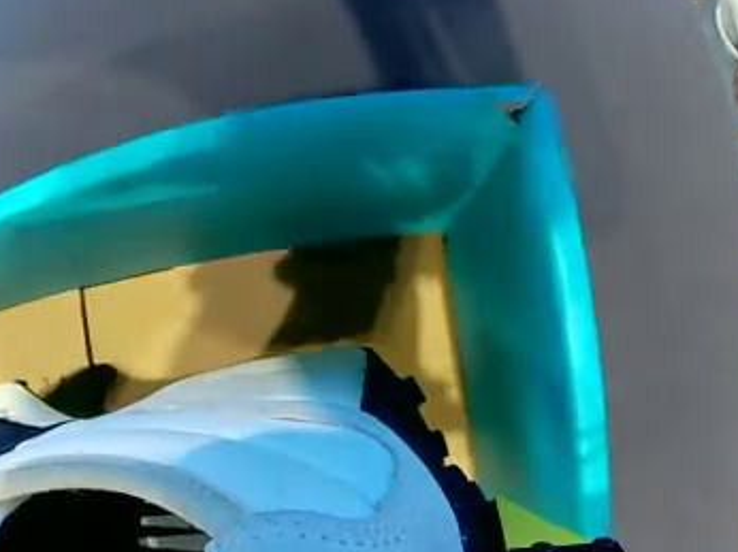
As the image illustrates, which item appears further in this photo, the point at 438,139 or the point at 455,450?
the point at 455,450

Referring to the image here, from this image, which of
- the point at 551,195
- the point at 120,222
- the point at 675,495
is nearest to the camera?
the point at 551,195

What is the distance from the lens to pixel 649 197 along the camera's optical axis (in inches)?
9.29

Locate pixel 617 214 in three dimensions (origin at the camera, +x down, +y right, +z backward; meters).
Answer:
(-0.040, 0.144, -0.235)

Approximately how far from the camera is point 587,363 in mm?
91

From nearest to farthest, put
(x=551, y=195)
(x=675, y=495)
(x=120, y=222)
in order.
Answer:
(x=551, y=195) → (x=120, y=222) → (x=675, y=495)

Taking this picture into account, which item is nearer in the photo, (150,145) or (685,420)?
(150,145)

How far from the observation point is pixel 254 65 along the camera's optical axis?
246 millimetres

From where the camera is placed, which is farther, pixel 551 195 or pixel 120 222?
pixel 120 222

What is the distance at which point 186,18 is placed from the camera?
0.250m

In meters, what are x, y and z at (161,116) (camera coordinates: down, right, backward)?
(-0.099, -0.130, -0.245)

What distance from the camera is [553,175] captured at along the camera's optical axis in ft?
0.308

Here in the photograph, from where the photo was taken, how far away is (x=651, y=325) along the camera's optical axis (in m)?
0.231

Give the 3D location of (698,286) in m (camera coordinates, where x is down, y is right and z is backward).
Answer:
(0.002, 0.207, -0.232)

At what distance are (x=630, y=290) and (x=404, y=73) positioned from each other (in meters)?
0.184

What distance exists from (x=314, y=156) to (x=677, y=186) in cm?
24.2

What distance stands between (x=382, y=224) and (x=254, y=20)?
168mm

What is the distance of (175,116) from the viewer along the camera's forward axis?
0.244m

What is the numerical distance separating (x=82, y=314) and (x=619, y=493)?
0.347 metres

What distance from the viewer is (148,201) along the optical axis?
122mm

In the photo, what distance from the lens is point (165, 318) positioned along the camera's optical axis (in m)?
0.231

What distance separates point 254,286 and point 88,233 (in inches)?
4.11

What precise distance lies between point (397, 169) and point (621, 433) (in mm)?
210
